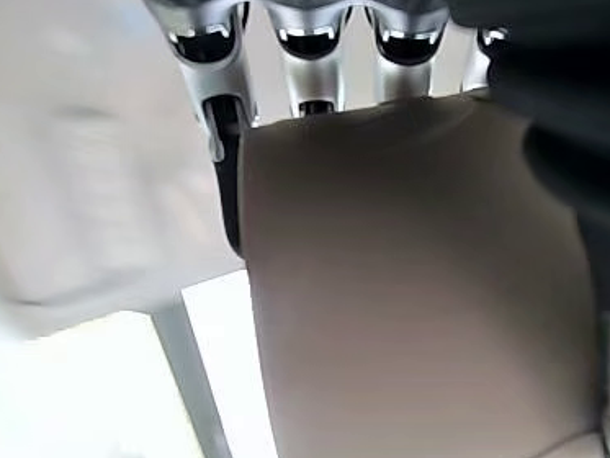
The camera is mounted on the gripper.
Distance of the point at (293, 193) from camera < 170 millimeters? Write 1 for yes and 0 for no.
1
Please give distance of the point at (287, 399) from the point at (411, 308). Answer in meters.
about 0.027 meters
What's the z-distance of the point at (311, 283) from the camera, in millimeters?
about 93 millimeters
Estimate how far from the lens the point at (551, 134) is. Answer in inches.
about 2.3 inches
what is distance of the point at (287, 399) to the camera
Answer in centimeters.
about 8.8 centimeters
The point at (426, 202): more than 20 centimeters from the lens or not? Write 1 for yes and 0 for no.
0
